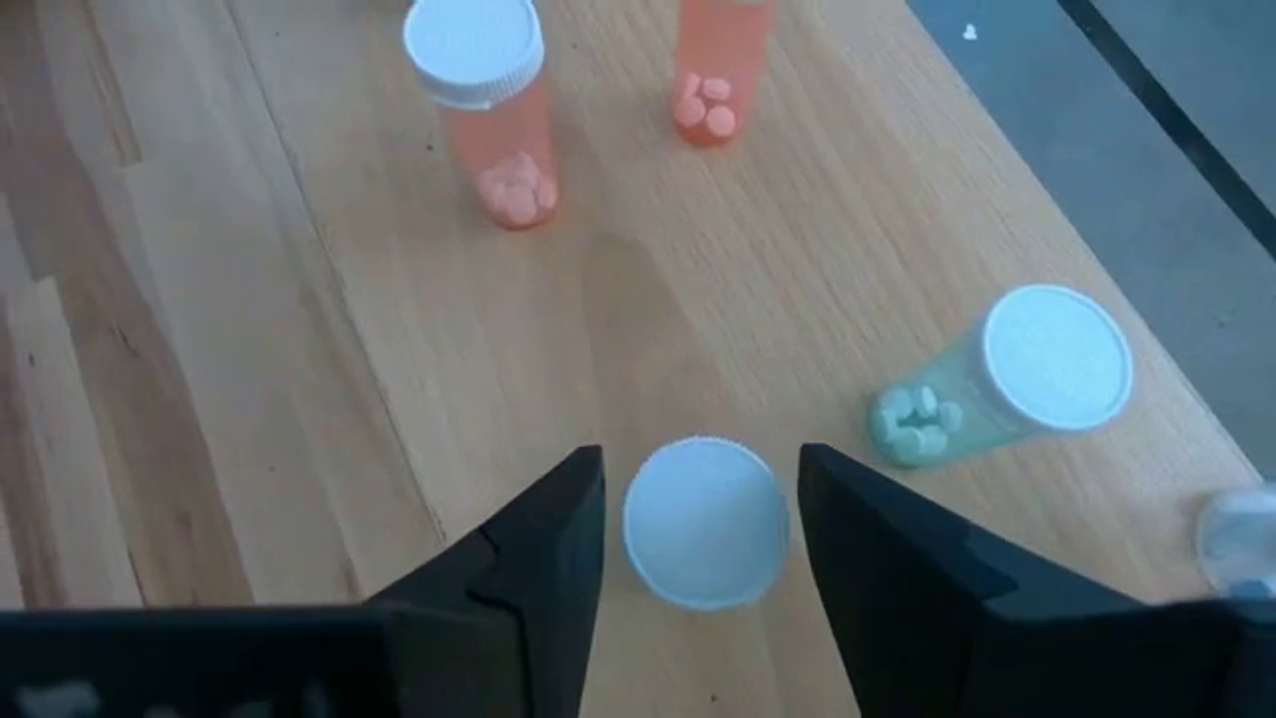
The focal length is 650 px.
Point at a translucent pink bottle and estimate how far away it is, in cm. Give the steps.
Location: (720, 88)
Edges: (676, 67), (760, 75)
Span in the image = sqrt((760 - 676)^2 + (75 - 67)^2) = 84 px
True span: about 2.3 cm
Distance from the camera = focal length * true span / span in the image = 650 * 2.3 / 84 = 17.8 cm
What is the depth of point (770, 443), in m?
0.165
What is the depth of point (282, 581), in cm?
28.5
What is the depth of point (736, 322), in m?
0.174
